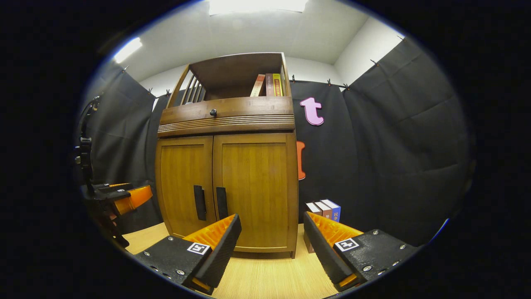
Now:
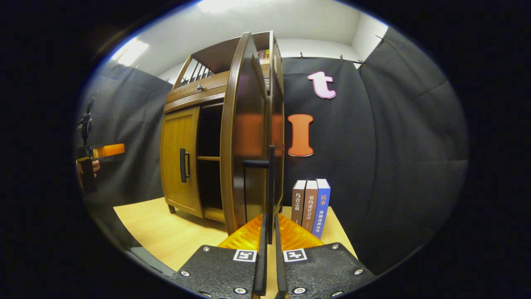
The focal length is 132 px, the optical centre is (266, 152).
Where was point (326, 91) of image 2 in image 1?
[316, 118]
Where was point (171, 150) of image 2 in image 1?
[174, 183]
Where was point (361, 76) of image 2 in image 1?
[346, 101]
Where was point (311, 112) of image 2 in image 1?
[303, 139]
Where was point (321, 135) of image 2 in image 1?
[312, 160]
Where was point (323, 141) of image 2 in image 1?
[314, 166]
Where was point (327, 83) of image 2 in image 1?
[317, 109]
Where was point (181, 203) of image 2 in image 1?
hidden
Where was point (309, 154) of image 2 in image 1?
[302, 178]
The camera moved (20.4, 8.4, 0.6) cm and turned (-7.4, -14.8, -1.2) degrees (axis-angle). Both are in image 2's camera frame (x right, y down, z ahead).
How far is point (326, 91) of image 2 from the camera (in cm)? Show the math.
Same point in image 1: (316, 118)
Lens distortion: too large to triangulate
Depth by eye ~ 79.0 cm
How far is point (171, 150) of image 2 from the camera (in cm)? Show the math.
Same point in image 1: (174, 183)
Lens distortion: too large to triangulate
Depth by eye ~ 49.9 cm
